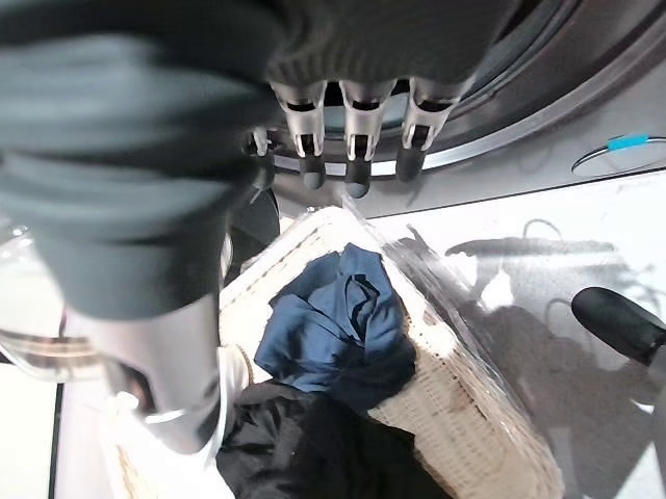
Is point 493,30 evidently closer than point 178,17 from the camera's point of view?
No

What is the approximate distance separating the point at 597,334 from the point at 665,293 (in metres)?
0.11

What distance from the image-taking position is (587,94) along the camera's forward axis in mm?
350

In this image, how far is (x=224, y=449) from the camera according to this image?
0.34m

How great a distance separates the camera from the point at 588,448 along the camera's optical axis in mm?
506

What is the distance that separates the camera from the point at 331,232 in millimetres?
401

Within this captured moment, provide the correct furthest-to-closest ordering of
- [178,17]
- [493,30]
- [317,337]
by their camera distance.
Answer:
1. [317,337]
2. [493,30]
3. [178,17]

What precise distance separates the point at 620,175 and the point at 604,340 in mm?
261

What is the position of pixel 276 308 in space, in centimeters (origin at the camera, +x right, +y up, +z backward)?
(-4.1, -4.3, -32.2)

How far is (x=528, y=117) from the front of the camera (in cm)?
40.1

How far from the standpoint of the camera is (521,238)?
615 millimetres

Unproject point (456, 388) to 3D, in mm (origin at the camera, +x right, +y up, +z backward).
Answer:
(144, -129, -343)

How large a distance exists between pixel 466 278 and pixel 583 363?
0.23 m

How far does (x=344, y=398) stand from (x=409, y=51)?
0.950ft

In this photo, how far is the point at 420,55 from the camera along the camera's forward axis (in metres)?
0.07

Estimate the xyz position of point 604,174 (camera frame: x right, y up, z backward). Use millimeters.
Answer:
(443, 141, -507)

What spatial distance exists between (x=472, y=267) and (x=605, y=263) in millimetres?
201

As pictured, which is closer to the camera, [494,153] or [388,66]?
[388,66]

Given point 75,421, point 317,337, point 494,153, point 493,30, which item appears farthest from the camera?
point 75,421

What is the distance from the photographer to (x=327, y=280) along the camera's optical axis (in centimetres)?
35.6

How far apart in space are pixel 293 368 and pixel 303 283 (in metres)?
0.09

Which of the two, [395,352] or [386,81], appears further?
[395,352]

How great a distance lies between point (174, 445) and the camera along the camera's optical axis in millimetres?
102
